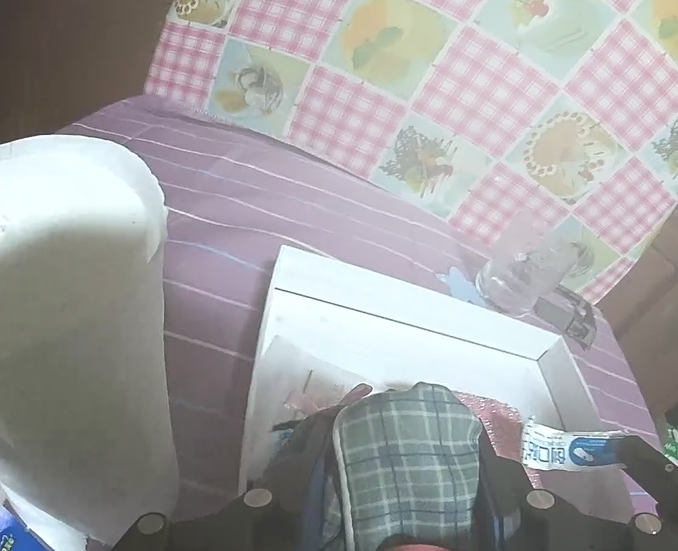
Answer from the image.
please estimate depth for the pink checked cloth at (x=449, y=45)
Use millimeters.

Roughly 340 millimeters.

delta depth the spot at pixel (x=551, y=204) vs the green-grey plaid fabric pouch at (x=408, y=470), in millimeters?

Depth difference is 342 millimeters.

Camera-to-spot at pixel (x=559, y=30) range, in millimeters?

Depth: 281 millimeters.

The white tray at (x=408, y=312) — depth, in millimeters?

Somewhere near 287 millimeters.

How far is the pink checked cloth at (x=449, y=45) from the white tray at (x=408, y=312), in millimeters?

Roughly 295 millimeters in a straight line.

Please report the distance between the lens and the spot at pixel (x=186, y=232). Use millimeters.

291 millimeters, roughly.

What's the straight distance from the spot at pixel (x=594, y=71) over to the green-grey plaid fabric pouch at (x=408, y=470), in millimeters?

Looks like 430 millimeters.

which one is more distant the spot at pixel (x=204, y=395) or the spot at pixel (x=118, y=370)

The spot at pixel (x=204, y=395), by depth.

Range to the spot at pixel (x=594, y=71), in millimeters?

The depth is 291 millimeters.

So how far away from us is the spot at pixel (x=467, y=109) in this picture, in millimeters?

About 381 millimeters from the camera.

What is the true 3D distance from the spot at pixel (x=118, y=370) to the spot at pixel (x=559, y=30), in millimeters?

Just about 444 millimeters.

